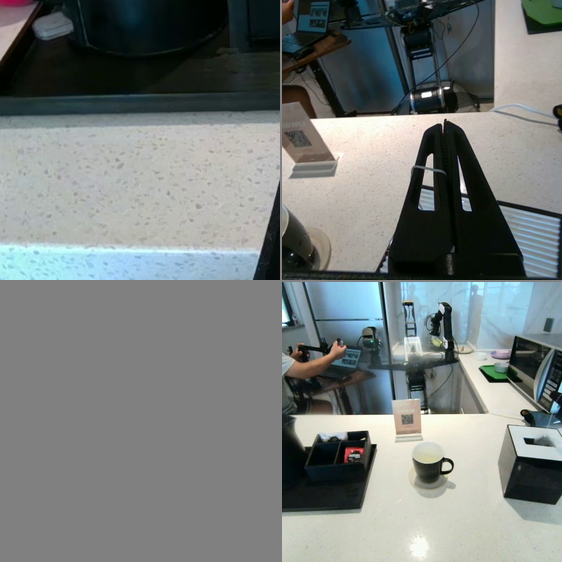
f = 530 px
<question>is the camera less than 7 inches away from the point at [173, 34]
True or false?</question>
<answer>False</answer>
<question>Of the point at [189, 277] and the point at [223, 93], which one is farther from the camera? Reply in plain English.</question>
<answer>Looks like the point at [223, 93].</answer>
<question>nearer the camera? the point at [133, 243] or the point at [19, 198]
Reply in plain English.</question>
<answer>The point at [133, 243] is closer.</answer>
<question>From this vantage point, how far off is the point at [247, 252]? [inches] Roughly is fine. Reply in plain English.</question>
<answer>Estimated at 11 inches.</answer>
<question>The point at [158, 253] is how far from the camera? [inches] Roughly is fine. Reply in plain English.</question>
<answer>12 inches.</answer>
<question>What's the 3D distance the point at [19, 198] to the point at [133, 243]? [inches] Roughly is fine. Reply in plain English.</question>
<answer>About 3 inches apart.</answer>
